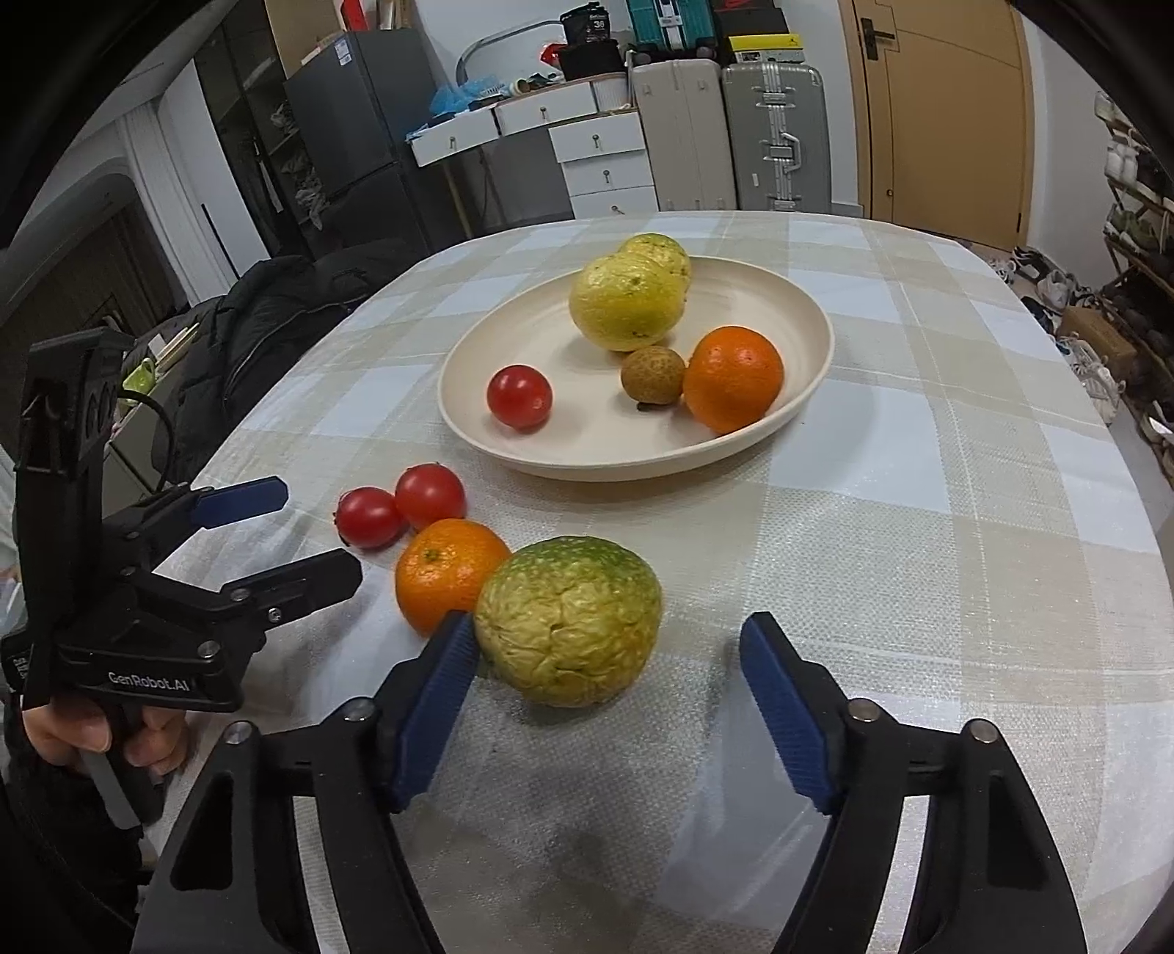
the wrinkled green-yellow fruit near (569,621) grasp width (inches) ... 1.9
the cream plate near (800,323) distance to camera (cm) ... 20.5
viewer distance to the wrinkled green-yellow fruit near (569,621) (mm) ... 101
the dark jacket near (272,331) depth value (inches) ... 23.0
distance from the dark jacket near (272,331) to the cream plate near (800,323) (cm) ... 81.5
